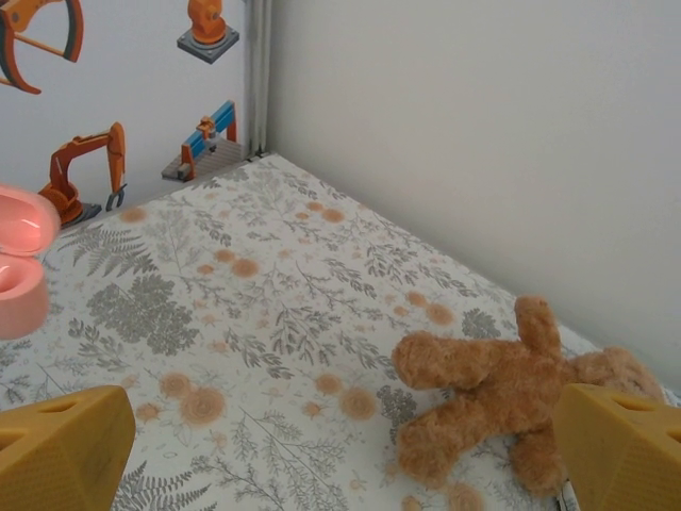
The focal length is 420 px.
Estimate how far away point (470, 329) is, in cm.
59.8
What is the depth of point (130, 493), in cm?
38.3
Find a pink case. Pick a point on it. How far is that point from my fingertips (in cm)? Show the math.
Where the fingertips would meet: at (344, 407), depth ~ 9.4 cm
Pink case: at (29, 218), depth ~ 14.0 cm
Ahead = object depth - fingertip depth = 14.0 - 9.4 = 4.6 cm
Right of the fingertips ~ -10.6 cm
Down from the fingertips ~ -4.6 cm
Total distance = sqrt(ahead**2 + right**2 + down**2) = sqrt(4.6**2 + (-10.6)**2 + (-4.6)**2) = 12.4 cm
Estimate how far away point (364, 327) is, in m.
0.571
